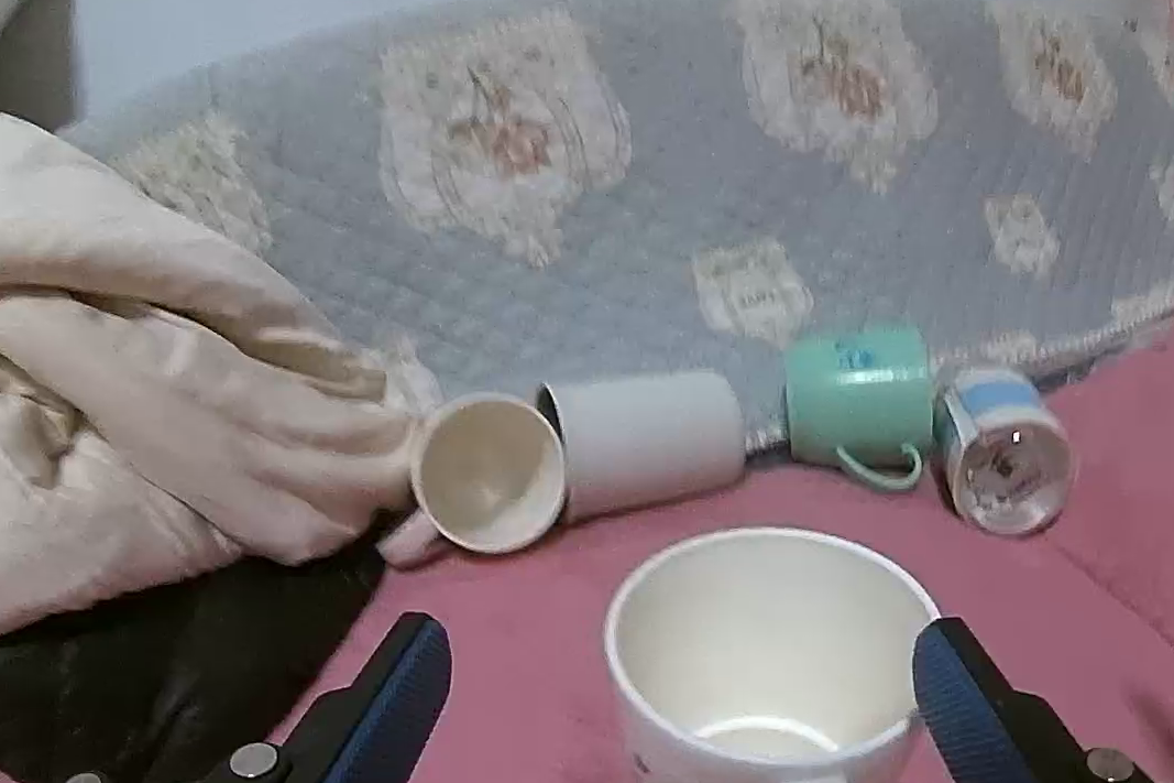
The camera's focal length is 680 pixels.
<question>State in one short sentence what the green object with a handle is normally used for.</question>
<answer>It is normally used for drinking beverages.</answer>
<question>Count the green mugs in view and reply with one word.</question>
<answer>One</answer>
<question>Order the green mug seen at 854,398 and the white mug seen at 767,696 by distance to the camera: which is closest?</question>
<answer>the white mug</answer>
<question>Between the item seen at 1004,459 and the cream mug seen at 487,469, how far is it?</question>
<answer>29 centimetres</answer>
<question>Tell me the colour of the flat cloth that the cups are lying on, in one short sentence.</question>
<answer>The cloth under the cups is pink.</answer>
